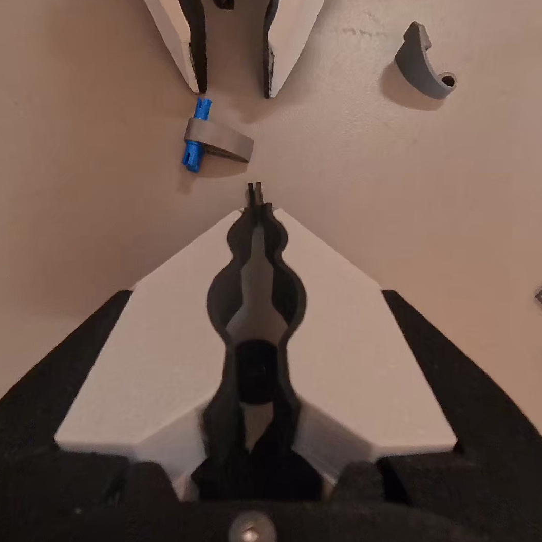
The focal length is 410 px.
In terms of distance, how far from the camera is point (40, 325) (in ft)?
0.500

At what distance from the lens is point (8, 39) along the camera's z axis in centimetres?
14.9

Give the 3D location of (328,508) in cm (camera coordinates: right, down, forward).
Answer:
(0.7, 3.0, 5.4)

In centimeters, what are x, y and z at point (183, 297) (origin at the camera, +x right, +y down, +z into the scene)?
(-2.0, 0.6, 9.2)

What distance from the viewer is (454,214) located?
15.9 centimetres

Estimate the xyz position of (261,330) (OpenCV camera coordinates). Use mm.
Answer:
(-4, 21, 156)

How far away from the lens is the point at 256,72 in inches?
6.09

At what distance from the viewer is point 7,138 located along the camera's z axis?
0.150 m

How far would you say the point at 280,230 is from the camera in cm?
11.7

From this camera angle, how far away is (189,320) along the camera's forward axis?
0.086m

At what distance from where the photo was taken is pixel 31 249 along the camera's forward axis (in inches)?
5.97

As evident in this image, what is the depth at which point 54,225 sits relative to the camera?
0.498 feet
